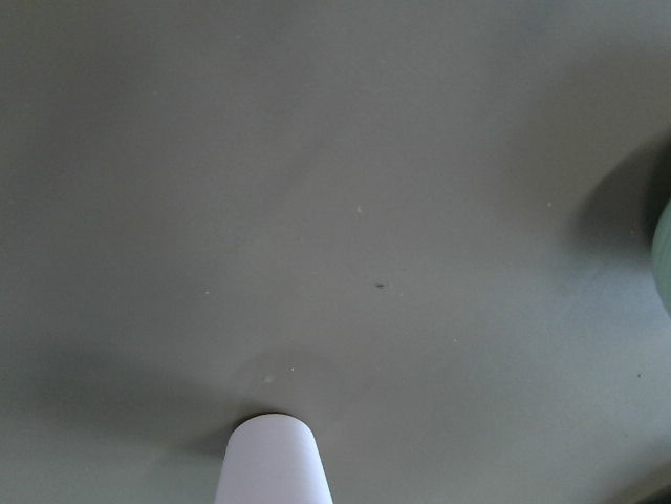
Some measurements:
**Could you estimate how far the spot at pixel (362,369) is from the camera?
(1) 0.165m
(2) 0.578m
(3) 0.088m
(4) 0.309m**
(4)

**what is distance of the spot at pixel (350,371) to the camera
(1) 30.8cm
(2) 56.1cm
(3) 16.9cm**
(1)

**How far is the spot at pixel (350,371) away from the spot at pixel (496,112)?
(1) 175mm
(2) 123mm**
(1)

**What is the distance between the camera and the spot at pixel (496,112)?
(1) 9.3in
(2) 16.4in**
(1)

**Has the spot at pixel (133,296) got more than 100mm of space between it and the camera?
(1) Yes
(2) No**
(1)

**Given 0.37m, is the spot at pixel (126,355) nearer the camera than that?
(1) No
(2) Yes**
(2)

